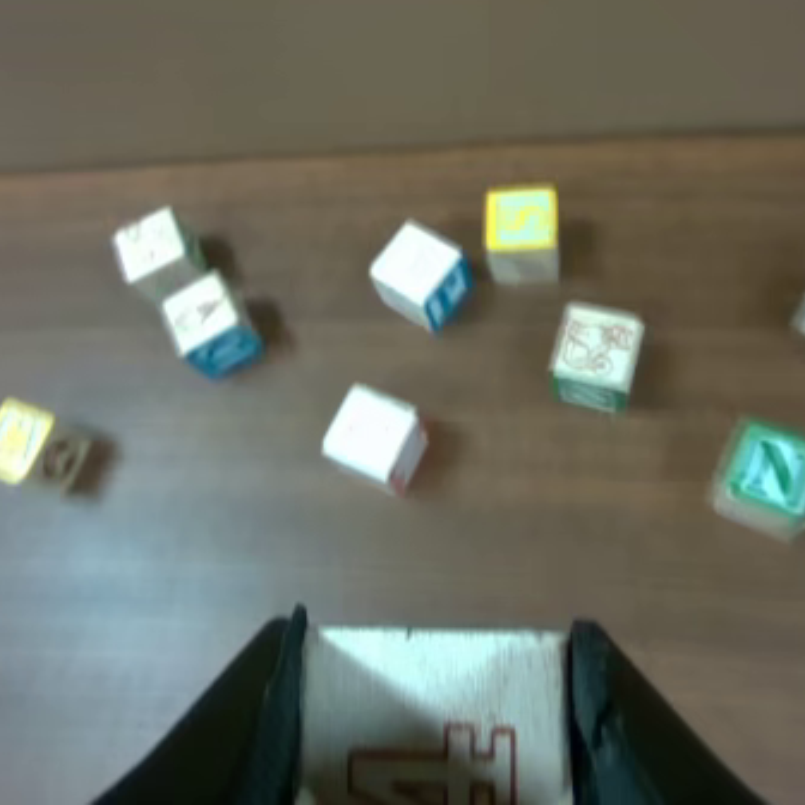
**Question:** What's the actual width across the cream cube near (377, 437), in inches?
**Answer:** 1.5 inches.

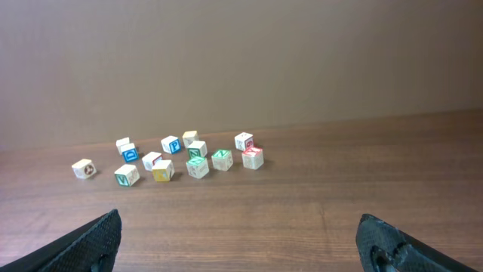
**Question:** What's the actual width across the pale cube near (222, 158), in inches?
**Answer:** 1.6 inches.

